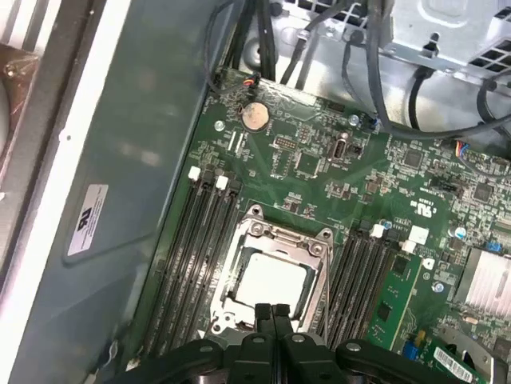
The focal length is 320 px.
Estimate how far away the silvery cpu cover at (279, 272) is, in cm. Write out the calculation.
Actual size ~ 8.0 cm
Endpoints: (222, 268), (329, 277)
Size in the image = sqrt((329 - 222)**2 + (277 - 268)**2) = 107 px
Distance = focal length * actual size / size in the image = 320 * 8.0 / 107 = 23.9 cm
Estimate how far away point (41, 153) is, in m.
0.09
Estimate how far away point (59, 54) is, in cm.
8.9
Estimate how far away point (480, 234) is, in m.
0.24
